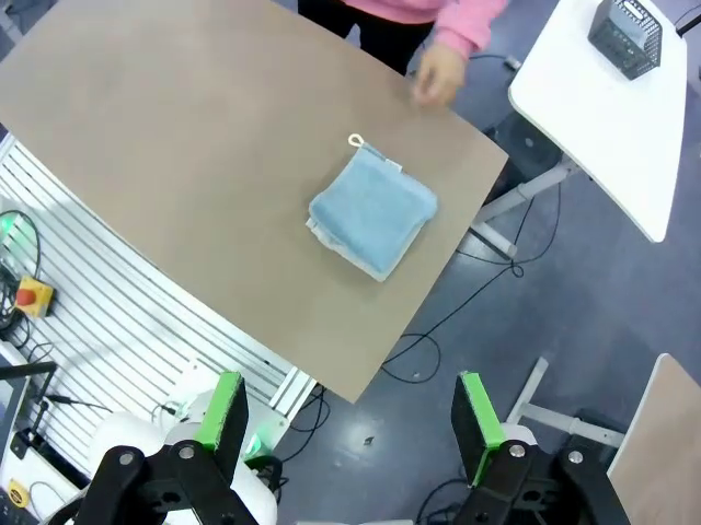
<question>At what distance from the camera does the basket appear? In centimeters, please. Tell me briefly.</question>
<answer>Looks like 79.3 cm.</answer>
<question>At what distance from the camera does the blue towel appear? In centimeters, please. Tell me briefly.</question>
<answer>Looks like 66.6 cm.</answer>
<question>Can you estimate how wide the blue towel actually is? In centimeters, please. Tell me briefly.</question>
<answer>Roughly 16.9 cm.</answer>
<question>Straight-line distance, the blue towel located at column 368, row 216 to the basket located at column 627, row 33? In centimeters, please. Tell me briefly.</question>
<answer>97.5 cm</answer>
